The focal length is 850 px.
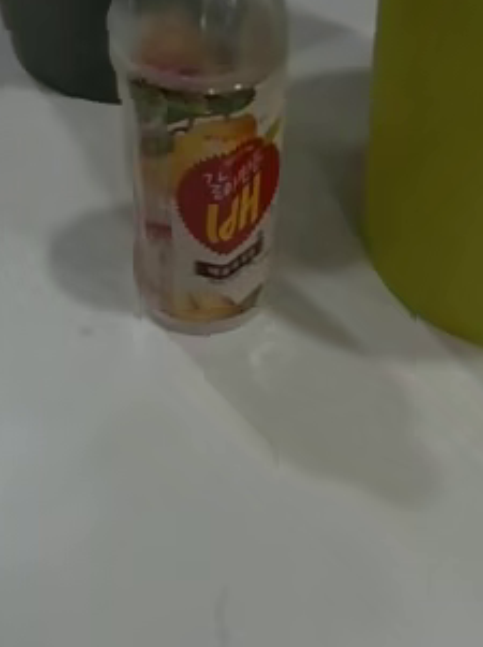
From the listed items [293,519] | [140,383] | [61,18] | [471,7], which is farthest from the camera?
[61,18]

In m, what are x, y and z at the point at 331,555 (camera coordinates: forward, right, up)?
(0.339, 0.037, -0.095)

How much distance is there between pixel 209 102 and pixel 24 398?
15.9 cm

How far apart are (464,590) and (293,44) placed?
36.8cm

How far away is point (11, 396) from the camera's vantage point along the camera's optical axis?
37.9 centimetres

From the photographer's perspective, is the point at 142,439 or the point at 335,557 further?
the point at 142,439

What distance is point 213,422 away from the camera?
1.235ft

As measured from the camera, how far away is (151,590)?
32.4cm

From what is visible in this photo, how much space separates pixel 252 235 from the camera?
37.1 cm

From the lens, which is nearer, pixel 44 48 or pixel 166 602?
pixel 166 602

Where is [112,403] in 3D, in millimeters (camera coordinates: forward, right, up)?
(380, -58, -36)

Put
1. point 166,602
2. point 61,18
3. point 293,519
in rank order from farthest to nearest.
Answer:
point 61,18 > point 293,519 > point 166,602

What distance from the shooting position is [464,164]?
1.089 ft

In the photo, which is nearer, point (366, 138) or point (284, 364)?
point (284, 364)

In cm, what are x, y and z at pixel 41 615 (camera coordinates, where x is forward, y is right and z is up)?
(31.4, -7.6, -11.1)

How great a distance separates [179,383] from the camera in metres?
0.389

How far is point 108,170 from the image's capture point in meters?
0.477

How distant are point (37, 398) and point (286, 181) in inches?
7.49

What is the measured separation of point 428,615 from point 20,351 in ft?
0.708

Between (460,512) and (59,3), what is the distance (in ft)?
1.089

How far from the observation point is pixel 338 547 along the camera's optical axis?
13.43 inches

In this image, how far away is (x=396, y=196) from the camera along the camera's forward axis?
1.270ft

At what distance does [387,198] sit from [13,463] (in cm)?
20.6
